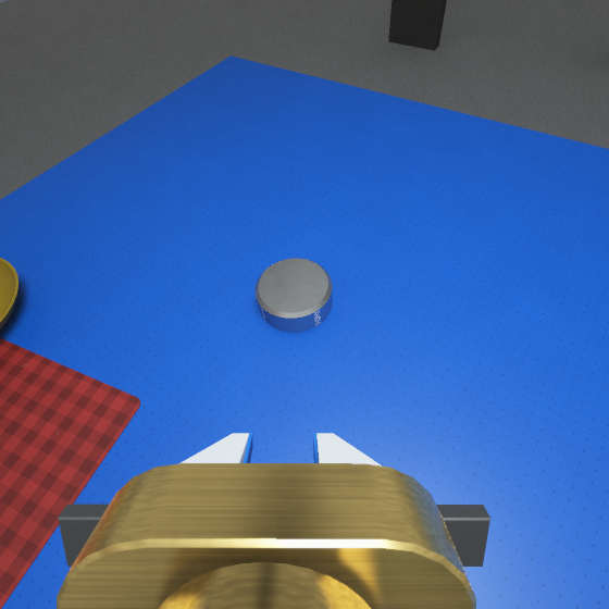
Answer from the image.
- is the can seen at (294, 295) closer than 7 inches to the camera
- No
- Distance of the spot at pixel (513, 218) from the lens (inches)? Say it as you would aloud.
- Twenty-one inches
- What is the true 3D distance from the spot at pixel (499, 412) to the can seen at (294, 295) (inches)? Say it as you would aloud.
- Nine inches
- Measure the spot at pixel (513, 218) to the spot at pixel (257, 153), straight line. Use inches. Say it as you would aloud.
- Sixteen inches
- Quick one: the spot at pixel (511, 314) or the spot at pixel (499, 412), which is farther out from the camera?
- The spot at pixel (511, 314)
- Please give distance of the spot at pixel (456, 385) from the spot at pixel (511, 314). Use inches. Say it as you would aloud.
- Four inches
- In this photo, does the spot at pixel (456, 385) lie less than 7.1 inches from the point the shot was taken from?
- No
